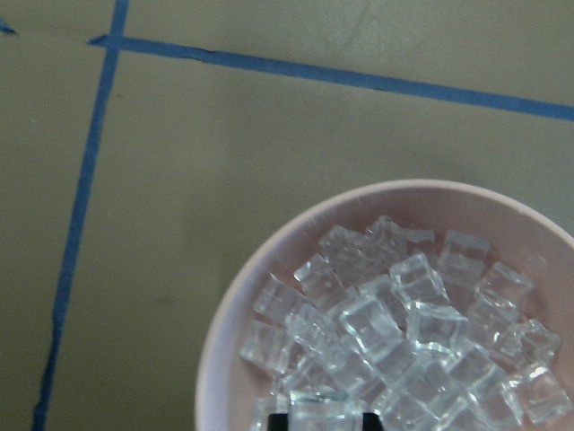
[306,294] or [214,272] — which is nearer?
[306,294]

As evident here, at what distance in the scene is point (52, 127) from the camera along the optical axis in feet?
0.97

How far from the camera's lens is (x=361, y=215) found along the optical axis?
0.731ft

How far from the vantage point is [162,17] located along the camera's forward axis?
29.8 cm

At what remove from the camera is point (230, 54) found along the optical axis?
296mm

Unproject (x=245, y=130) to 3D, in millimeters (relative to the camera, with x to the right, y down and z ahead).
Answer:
(-30, -59, 292)

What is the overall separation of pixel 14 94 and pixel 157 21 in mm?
115

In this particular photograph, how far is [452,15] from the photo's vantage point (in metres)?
0.29

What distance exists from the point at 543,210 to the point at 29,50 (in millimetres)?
381

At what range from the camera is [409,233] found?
23.8 cm

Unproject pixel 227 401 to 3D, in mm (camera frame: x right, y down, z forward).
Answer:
(-32, 98, 217)

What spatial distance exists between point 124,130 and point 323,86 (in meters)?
0.14

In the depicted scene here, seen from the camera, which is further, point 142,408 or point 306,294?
point 142,408

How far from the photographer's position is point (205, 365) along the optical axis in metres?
0.18

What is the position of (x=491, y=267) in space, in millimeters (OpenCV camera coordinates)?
(113, 30, 231)

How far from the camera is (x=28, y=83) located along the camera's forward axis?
297 millimetres

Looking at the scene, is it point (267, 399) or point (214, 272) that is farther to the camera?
point (214, 272)

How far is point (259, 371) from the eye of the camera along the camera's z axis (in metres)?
0.24

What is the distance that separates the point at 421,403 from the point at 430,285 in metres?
0.06

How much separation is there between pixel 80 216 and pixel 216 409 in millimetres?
170

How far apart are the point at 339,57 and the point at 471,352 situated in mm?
207
